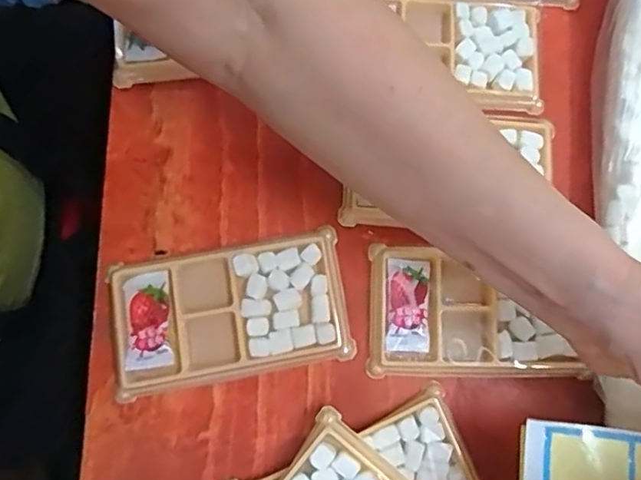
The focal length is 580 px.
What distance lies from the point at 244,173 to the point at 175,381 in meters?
0.135

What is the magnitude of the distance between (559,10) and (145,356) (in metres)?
0.359

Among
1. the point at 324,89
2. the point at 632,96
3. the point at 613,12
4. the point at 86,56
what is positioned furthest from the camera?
the point at 86,56

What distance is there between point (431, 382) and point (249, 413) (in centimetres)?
11.0

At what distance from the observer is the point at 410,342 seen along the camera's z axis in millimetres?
342

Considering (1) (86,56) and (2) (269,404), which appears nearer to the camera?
(2) (269,404)

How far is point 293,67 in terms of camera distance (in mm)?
270

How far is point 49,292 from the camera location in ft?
1.725

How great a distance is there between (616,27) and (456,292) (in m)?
0.205

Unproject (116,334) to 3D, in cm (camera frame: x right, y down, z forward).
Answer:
(-11.8, 5.5, 35.8)

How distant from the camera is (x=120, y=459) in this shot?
35.6cm

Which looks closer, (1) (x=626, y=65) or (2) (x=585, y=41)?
(1) (x=626, y=65)

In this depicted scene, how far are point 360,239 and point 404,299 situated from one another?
5.0 cm

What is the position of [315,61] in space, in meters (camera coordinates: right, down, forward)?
(-0.001, -0.082, 0.263)

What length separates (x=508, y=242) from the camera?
10.02 inches

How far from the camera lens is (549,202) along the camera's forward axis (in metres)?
0.245

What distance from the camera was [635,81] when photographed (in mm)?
343

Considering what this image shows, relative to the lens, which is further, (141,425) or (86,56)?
(86,56)

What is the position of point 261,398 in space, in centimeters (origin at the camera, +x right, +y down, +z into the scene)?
(-3.3, 9.4, 35.5)

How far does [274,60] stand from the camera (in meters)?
0.274

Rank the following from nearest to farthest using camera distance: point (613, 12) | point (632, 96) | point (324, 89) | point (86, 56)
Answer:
point (324, 89), point (632, 96), point (613, 12), point (86, 56)

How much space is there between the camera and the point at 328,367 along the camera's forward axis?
14.02 inches

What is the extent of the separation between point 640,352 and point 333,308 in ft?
0.570
